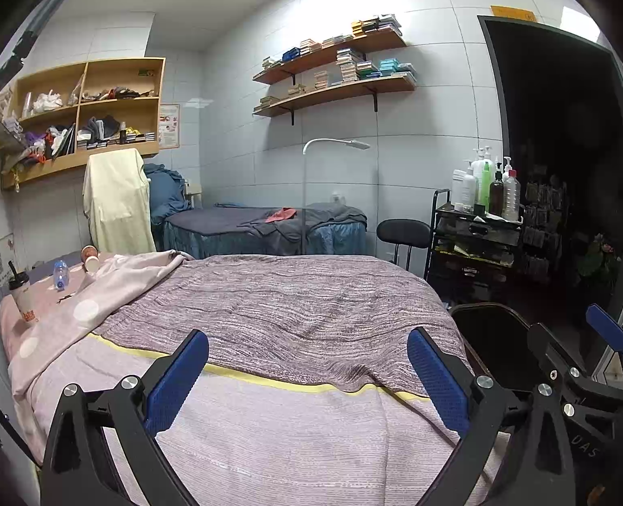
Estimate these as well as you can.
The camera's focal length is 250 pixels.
The range from the camera to the floor lamp seen at (x=357, y=145) is 121.7 centimeters.
As the crow flies, the bed seen at (x=291, y=305) to point (x=260, y=392) is 21.9 centimeters.
Checking the bed seen at (x=291, y=305) against the stool seen at (x=403, y=234), the one with less depth is the bed.
The distance between the lens and point (x=260, y=392) is 23.2 centimeters.
Between point (x=460, y=374) and point (x=442, y=269), the one lying at greater depth is point (x=442, y=269).
The z-distance from the camera to point (x=161, y=201) is 202.9 centimeters.
